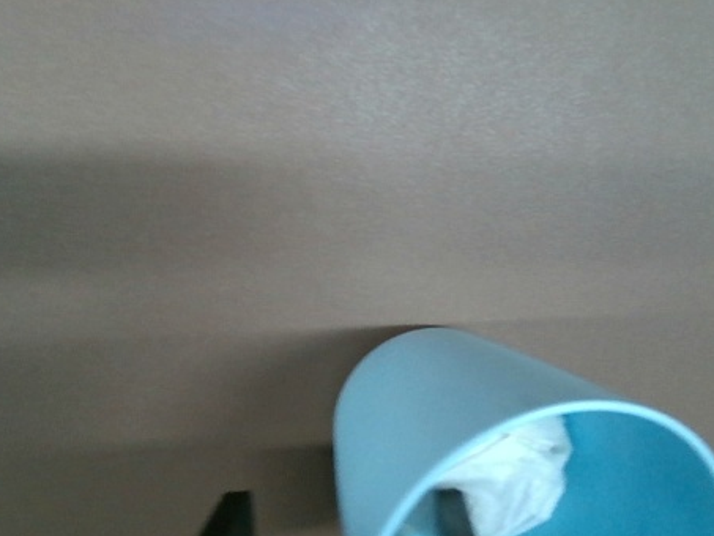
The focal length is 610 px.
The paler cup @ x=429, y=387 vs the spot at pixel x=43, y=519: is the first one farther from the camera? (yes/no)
no
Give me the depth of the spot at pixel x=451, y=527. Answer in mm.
133 mm, roughly.
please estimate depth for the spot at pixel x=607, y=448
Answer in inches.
Maybe 5.5 in.
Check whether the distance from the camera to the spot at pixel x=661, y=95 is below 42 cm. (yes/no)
yes
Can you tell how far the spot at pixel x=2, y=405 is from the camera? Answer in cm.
About 16.0 cm.
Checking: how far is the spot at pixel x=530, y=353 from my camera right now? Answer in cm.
Roughly 18.1 cm.
